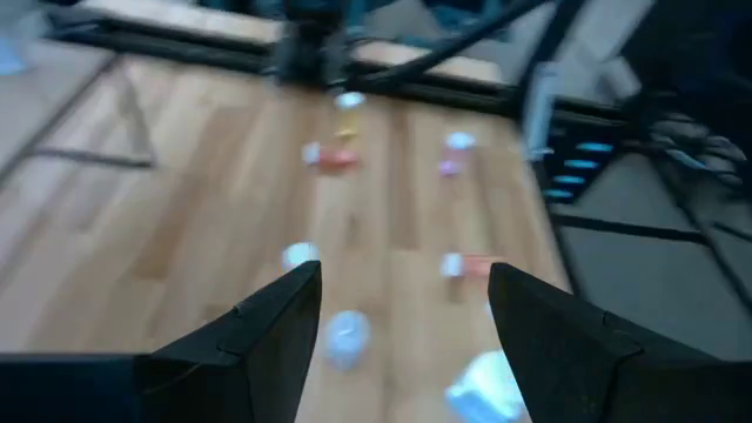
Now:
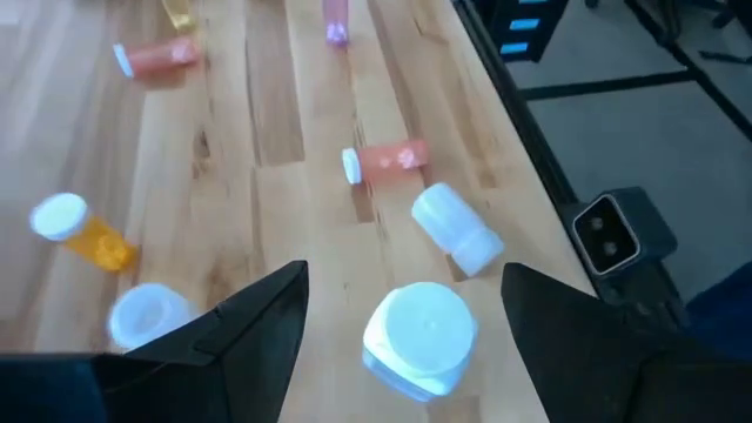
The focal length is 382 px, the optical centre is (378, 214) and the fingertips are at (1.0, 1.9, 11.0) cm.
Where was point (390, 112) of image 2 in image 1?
[478, 231]
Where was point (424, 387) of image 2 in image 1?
[502, 411]
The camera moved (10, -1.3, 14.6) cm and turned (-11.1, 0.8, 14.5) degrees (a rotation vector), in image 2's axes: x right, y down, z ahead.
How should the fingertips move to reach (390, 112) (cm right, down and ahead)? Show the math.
Same point in image 1: (478, 231)
Lens distortion: small
Without the rotation = (478, 231) rotated by (11.1, -0.8, -14.5) degrees = (466, 132)
Shift in x = 466 - 390 = 76 px
Pixels from centre = 466 - 378 = 88 px
Depth = (focal length · move right - pixels from centre · move ahead) / shift = (382 · 10 - 88 · 14.6) / 76 = (3820 - 1284.8) / 76 = 2535.2 / 76 = 33.4 cm
Right of the camera = (x - centre x) · depth / focal length = (390 - 378) · 33.4 / 382 = 1.0 cm
Down from the camera = (y - centre y) · depth / focal length = (112 - 214) · 33.4 / 382 = -8.9 cm
Offset = (right, down, depth) - fingertips = (1.0, -8.9, 33.4) - (1.0, 1.9, 11.0) = (0.0, -10.8, 22.4) cm
If I closed now, would that point be between the fingertips? no
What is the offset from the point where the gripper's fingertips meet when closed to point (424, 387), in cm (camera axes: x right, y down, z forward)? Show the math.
Same point in image 1: (502, 411)
Lens distortion: small
Without the rotation = (502, 411) rotated by (11.1, -0.8, -14.5) degrees = (521, 292)
Shift in x = 521 - 424 = 97 px
Pixels from centre = 521 - 378 = 143 px
Depth = (focal length · move right - pixels from centre · move ahead) / shift = (382 · 10 - 143 · 14.6) / 97 = (3820 - 2087.8) / 97 = 1732.2 / 97 = 17.9 cm
Right of the camera = (x - centre x) · depth / focal length = (424 - 378) · 17.9 / 382 = 2.2 cm
Down from the camera = (y - centre y) · depth / focal length = (387 - 214) · 17.9 / 382 = 8.1 cm
Offset = (right, down, depth) - fingertips = (2.2, 8.1, 17.9) - (1.0, 1.9, 11.0) = (1.2, 6.2, 6.9) cm
If I closed now, would that point be between the fingertips? no
